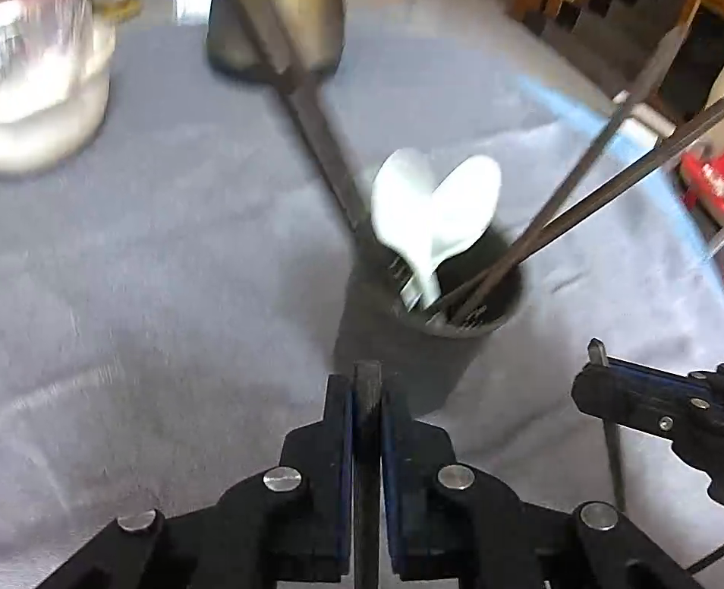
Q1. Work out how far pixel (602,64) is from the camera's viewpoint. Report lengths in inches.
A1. 83.3 in.

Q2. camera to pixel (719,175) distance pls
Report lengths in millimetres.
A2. 1245 mm.

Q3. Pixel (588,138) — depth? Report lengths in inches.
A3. 18.9 in.

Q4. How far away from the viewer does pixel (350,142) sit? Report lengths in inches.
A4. 15.9 in.

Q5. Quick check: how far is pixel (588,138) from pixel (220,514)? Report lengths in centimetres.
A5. 54.7 cm.

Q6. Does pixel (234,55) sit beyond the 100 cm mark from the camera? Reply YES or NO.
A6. NO.

